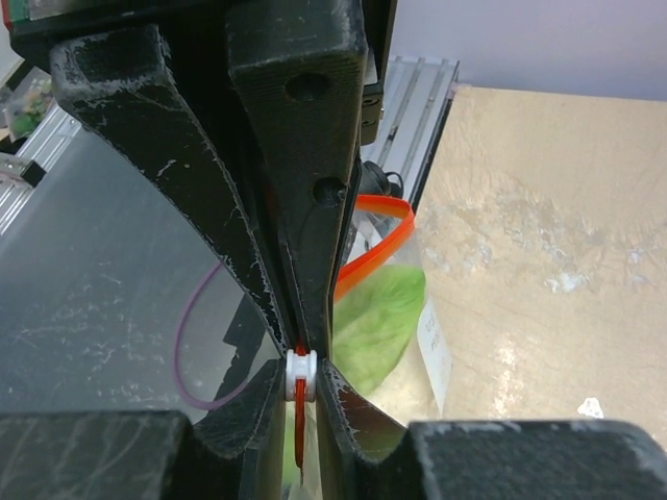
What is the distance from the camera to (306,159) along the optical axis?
0.309 feet

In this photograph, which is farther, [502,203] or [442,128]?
[442,128]

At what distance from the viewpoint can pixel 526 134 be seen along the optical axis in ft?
1.651

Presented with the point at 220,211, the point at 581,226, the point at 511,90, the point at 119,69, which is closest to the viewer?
the point at 119,69

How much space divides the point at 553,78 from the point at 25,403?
0.685m

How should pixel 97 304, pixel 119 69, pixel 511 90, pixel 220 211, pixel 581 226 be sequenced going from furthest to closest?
1. pixel 511 90
2. pixel 97 304
3. pixel 581 226
4. pixel 220 211
5. pixel 119 69

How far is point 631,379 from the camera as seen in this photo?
0.366 meters

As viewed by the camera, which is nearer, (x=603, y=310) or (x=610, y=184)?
(x=603, y=310)

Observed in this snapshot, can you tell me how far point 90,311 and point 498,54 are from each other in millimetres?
556

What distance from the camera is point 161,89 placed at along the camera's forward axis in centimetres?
7.2

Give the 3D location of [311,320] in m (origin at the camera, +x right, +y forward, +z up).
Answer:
(-0.007, 0.136, -0.021)

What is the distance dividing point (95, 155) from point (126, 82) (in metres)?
0.632

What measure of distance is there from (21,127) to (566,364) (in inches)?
94.18

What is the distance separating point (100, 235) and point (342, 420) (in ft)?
1.765

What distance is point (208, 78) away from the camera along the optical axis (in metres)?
0.083

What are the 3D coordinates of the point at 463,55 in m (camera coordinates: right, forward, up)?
(0.157, 0.561, 0.236)

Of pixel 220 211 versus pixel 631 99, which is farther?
pixel 631 99

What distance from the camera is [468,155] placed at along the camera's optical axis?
0.505 metres

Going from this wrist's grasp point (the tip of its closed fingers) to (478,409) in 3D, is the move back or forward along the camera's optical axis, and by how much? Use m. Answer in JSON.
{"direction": "forward", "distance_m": 0.230}

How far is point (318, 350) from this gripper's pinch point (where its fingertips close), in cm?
0.9

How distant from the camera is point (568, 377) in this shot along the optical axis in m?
0.375

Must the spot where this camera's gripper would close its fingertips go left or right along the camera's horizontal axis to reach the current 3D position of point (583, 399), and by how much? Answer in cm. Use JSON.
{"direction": "right", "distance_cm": 20.8}

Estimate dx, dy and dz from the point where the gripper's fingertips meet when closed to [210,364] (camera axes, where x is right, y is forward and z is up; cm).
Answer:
(-10.9, 28.7, -7.3)

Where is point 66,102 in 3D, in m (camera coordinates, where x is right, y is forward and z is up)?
(-0.044, 0.072, 0.025)

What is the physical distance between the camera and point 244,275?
0.404 ft

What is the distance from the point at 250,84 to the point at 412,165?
45.1 cm

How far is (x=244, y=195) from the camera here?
102mm
